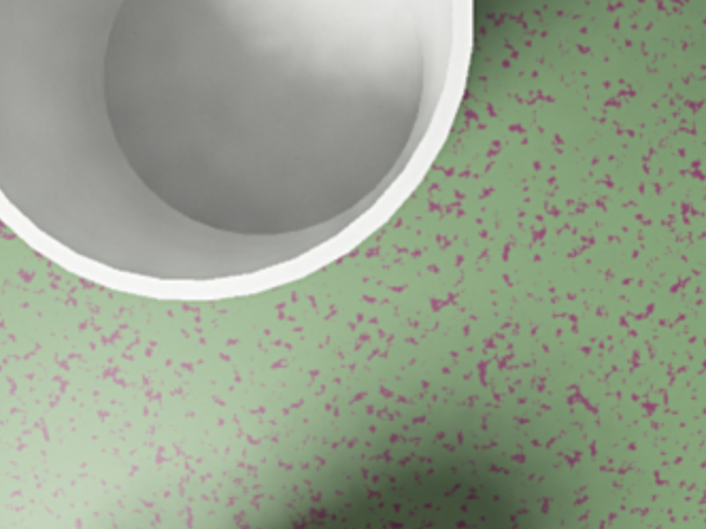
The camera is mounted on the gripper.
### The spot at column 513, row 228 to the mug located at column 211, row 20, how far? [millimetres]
97 millimetres

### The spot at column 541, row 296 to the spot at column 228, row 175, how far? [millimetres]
89 millimetres

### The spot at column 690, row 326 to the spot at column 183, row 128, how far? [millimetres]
148 millimetres

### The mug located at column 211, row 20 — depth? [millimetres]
231 millimetres

